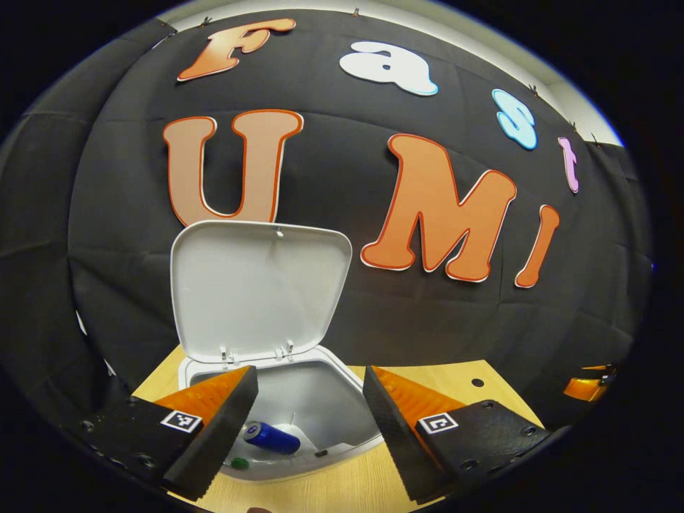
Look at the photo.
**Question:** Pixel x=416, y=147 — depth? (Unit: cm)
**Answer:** Maybe 40.6 centimetres.

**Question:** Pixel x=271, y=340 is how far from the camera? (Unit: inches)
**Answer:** I'd estimate 11.4 inches.

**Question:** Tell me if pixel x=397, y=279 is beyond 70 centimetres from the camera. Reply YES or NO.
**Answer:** NO.

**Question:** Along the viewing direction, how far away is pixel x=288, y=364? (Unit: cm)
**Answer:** Maybe 31.0 centimetres.

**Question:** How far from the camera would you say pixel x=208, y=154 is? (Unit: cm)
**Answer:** Close to 37.5 centimetres.

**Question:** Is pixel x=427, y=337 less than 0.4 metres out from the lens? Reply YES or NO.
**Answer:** NO.

